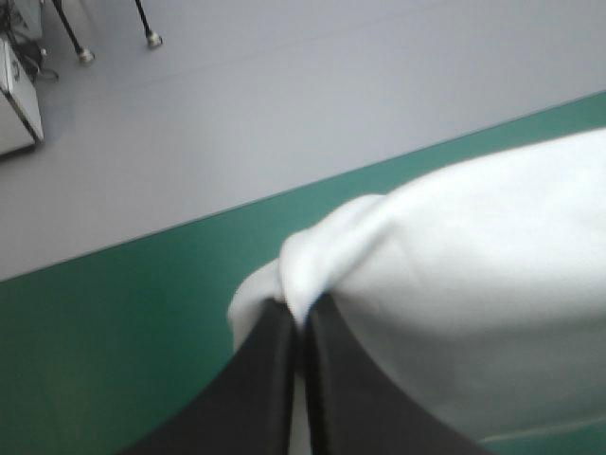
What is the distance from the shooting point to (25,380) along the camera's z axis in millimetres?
563

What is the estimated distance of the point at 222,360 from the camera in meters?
0.559

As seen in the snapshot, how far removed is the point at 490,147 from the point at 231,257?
1.433 ft

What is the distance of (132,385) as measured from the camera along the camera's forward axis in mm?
550

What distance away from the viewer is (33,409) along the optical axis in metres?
0.540

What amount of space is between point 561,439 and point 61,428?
0.528 metres

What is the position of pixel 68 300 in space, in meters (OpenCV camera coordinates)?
(-0.308, 0.128, 0.630)

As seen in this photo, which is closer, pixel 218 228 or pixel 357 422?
pixel 357 422

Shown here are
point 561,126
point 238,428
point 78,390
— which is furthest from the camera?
point 561,126

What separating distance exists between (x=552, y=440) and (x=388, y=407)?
511 mm

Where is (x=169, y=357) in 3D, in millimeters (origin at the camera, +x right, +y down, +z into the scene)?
(-156, 185, 567)

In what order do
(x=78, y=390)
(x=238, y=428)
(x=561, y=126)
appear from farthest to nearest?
1. (x=561, y=126)
2. (x=78, y=390)
3. (x=238, y=428)

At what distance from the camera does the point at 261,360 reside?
0.276 ft

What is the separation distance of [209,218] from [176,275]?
10.1 cm

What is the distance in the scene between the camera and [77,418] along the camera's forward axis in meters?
0.531

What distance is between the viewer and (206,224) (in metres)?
0.693

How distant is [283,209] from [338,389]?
625 millimetres

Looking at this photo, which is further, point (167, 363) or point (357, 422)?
point (167, 363)

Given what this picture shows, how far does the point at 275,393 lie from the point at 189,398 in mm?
514

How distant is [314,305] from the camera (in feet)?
0.353

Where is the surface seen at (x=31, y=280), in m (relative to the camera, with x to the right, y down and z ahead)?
(-0.370, 0.105, 0.655)

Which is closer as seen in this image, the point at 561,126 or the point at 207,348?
the point at 207,348

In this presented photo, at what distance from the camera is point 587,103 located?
0.783m
